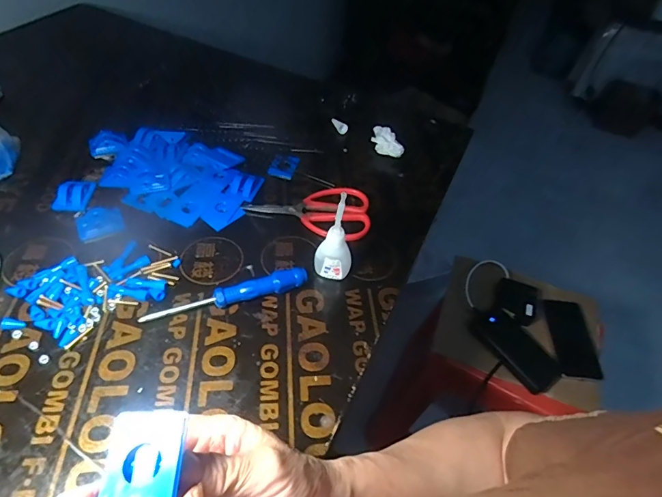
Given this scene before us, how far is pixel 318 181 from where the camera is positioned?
0.517 m

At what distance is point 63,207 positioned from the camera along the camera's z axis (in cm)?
45.0

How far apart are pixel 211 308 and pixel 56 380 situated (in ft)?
0.432

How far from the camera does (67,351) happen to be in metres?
0.345

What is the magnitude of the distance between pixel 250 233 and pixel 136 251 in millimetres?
116

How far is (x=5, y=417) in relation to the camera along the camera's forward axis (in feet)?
1.012

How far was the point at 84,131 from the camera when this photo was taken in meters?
0.546

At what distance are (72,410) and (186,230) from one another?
199 millimetres

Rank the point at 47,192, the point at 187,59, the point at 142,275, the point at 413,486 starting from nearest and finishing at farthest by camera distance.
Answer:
the point at 413,486
the point at 142,275
the point at 47,192
the point at 187,59

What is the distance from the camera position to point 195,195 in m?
0.477

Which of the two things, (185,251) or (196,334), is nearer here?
(196,334)

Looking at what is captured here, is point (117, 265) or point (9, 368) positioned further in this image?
point (117, 265)

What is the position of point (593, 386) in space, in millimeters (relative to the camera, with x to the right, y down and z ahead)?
(464, 244, 725)

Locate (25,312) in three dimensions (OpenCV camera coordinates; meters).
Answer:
(-0.271, 0.057, 0.364)

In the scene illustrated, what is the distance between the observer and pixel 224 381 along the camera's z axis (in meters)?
0.341

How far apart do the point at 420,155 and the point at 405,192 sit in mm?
75

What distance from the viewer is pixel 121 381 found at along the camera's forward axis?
13.15 inches

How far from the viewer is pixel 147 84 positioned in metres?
0.643

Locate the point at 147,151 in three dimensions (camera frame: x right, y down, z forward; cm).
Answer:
(-23.2, -12.2, 51.6)

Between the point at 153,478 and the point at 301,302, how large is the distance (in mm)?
226

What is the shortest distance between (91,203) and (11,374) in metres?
0.200

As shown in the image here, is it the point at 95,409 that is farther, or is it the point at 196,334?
the point at 196,334

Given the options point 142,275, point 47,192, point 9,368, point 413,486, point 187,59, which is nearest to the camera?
point 413,486
